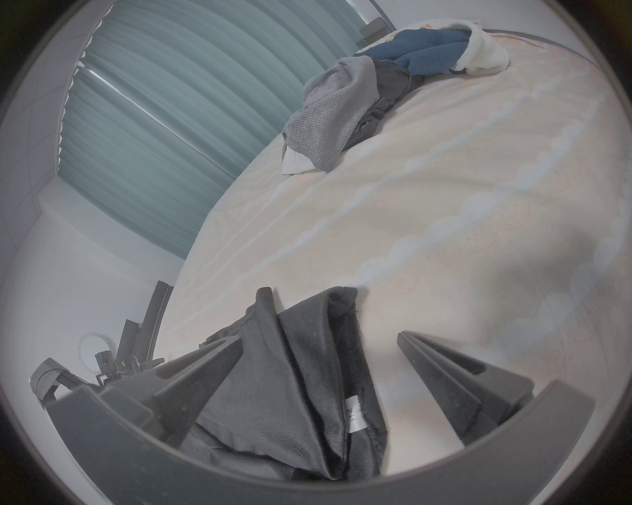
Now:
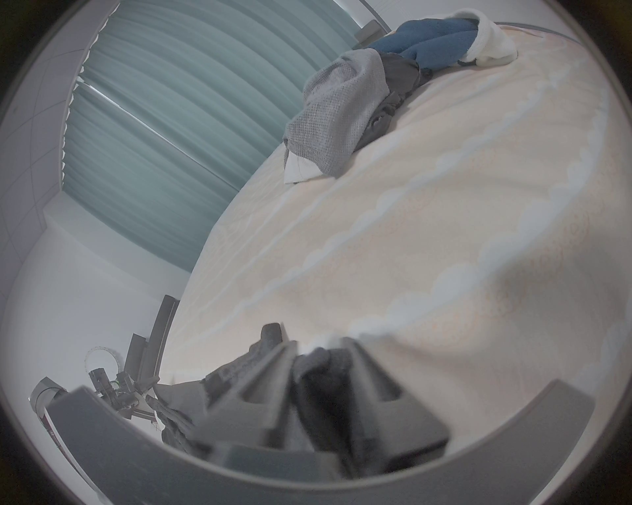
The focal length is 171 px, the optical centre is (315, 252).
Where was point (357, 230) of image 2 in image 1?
[339, 215]
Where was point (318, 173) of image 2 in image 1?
[311, 167]
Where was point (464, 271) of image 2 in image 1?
[412, 243]
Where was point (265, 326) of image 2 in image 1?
[259, 290]
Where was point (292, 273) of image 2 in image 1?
[286, 249]
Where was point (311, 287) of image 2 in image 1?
[300, 259]
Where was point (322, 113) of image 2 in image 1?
[317, 116]
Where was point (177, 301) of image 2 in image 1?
[170, 287]
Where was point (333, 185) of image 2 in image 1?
[324, 178]
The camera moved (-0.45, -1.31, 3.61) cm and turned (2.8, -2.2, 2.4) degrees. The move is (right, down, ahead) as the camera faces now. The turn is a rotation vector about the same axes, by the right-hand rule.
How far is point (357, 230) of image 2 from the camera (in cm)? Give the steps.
Same point in image 1: (339, 215)
Lens distortion: small
With the camera's turn undone = (339, 215) rotated by (-2.8, 2.2, -2.4) degrees = (344, 222)
Parallax in x = 344 − 357 = -13 px
Pixels from centre = 344 − 315 = 29 px
Depth = (focal length × move right − pixels from centre × move ahead) ÷ parallax = (171 × (-0.45) − 29 × 3.61) ÷ (-13) = (-76.95 − 104.69) ÷ (-13) = -181.64 ÷ (-13) = 14.0 cm
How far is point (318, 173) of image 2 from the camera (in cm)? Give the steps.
Same point in image 1: (311, 167)
Lens distortion: too large to triangulate
Depth ≈ 20.6 cm
